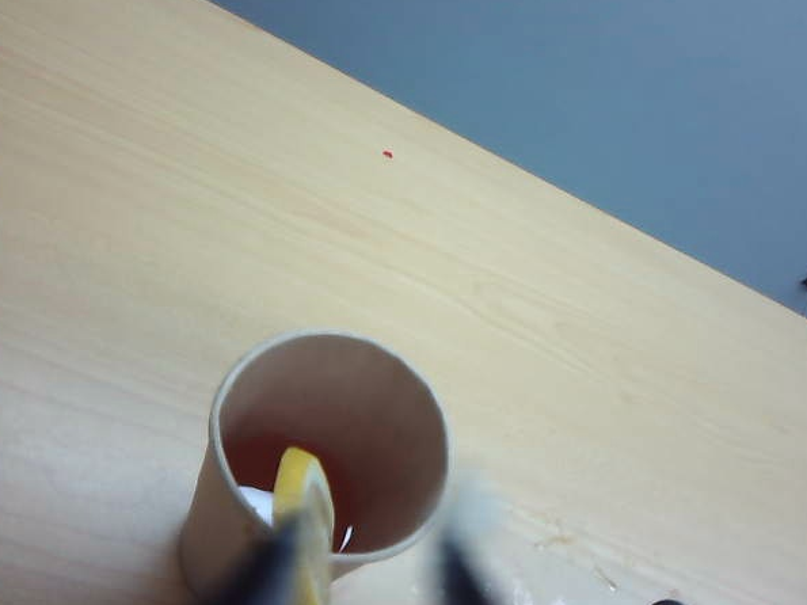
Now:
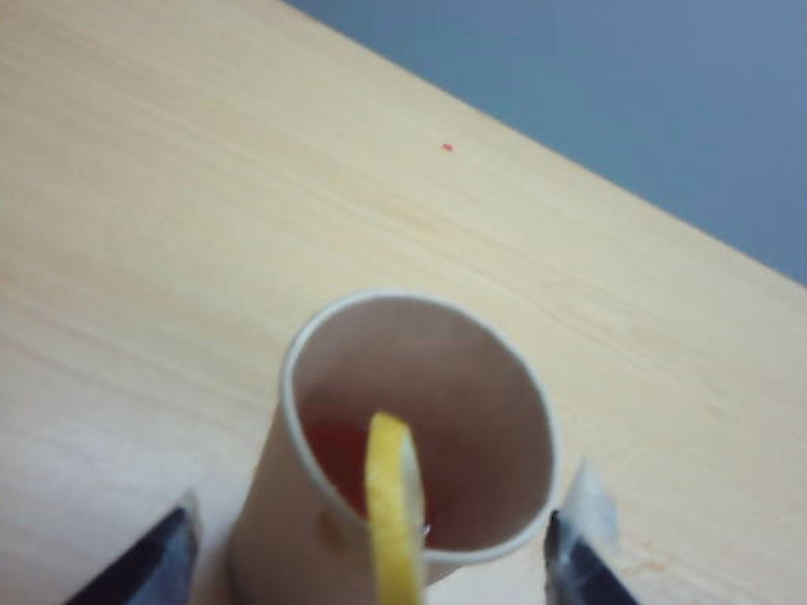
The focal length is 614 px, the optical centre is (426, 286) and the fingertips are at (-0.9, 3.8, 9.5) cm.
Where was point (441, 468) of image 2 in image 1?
[361, 471]
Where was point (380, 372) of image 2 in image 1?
[306, 394]
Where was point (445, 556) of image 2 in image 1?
[350, 558]
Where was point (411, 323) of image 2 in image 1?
[332, 355]
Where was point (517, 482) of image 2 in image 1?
[419, 486]
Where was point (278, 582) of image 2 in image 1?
[219, 575]
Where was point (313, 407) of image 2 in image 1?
[249, 426]
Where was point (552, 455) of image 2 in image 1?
[446, 465]
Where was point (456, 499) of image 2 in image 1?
[373, 498]
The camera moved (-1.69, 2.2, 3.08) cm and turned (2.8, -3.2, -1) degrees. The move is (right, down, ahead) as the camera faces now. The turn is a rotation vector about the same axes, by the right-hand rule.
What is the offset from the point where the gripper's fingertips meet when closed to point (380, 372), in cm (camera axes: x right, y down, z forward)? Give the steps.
Match in image 1: (306, 394)
Lens distortion: small
Corrected for the turn = (306, 394) rotated by (-2.8, 3.2, 1) degrees = (338, 422)
Disparity in y = 422 - 372 = 50 px
Pixels from centre = 422 - 286 = 136 px
Depth = (focal length * move down - pixels from centre * move ahead) / disparity = (614 * 2.2 - 136 * 3.08) / 50 = (1350.8 - 418.88) / 50 = 931.92 / 50 = 18.6 cm
Right of the camera = (x - centre x) * depth / focal length = (380 - 426) * 18.6 / 614 = -1.4 cm
Down from the camera = (y - centre y) * depth / focal length = (372 - 286) * 18.6 / 614 = 2.6 cm
Offset = (right, down, depth) - fingertips = (-1.4, 2.6, 18.6) - (-0.9, 3.8, 9.5) = (-0.5, -1.2, 9.1) cm
If I closed now, would that point be between the fingertips? no
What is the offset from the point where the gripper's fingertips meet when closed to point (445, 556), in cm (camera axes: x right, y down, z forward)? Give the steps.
Match in image 1: (350, 558)
Lens distortion: small
Corrected for the turn = (350, 558) rotated by (-2.8, 3.2, 1) degrees = (378, 592)
Disparity in x = 378 - 445 = -67 px
Pixels from centre = 378 - 426 = -48 px
Depth = (focal length * move right - pixels from centre * move ahead) / disparity = (614 * (-1.69) - (-48) * 3.08) / (-67) = (-1037.66 - (-147.84)) / (-67) = -889.82 / (-67) = 13.3 cm
Right of the camera = (x - centre x) * depth / focal length = (445 - 426) * 13.3 / 614 = 0.4 cm
Down from the camera = (y - centre y) * depth / focal length = (556 - 286) * 13.3 / 614 = 5.8 cm
Offset = (right, down, depth) - fingertips = (0.4, 5.8, 13.3) - (-0.9, 3.8, 9.5) = (1.3, 2.0, 3.8) cm
If I closed now, would that point be between the fingertips? no
